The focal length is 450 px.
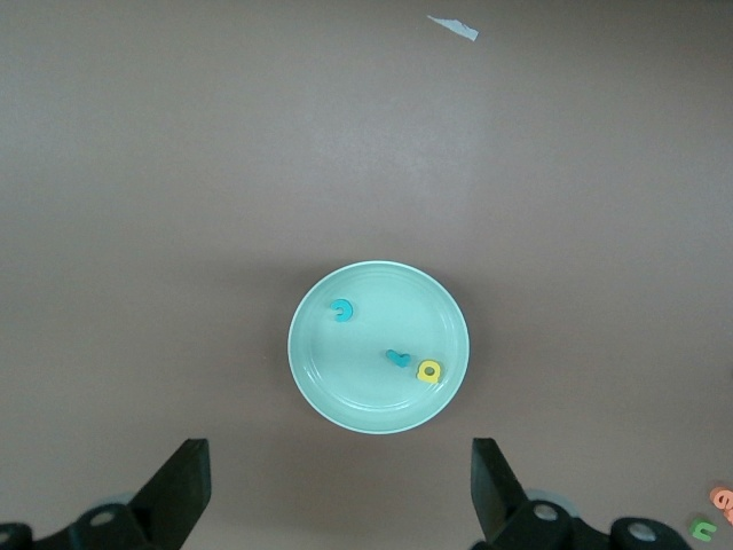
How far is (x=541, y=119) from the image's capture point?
0.468 m

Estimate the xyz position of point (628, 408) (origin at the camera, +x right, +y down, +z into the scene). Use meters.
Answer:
(0.305, 0.152, 0.520)

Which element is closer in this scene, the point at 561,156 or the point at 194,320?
the point at 561,156

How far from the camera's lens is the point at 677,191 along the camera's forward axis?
18.85 inches

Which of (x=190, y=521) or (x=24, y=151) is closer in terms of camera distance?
(x=190, y=521)

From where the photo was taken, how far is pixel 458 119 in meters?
0.469

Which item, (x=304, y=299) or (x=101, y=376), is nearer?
(x=304, y=299)

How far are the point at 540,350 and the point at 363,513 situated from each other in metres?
0.295

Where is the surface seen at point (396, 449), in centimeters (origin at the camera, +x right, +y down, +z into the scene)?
(3.2, 20.4, 53.3)

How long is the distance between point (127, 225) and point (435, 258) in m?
0.345

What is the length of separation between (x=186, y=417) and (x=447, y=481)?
1.067 feet

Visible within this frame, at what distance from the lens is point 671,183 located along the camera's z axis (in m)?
0.478

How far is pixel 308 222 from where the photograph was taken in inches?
19.25

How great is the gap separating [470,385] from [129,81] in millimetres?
501

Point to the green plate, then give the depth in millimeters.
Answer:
(315, 367), 509 millimeters

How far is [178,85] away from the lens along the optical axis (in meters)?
0.466

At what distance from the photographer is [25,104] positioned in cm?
47.1

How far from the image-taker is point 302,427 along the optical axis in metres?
0.530
